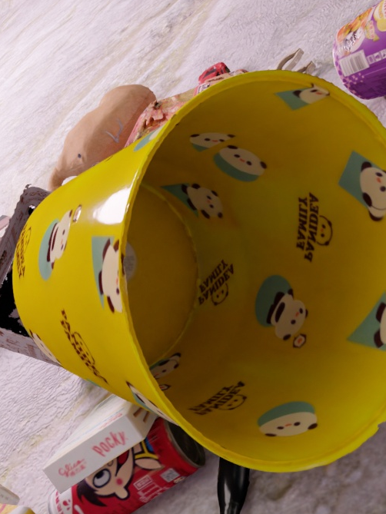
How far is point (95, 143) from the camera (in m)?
1.040
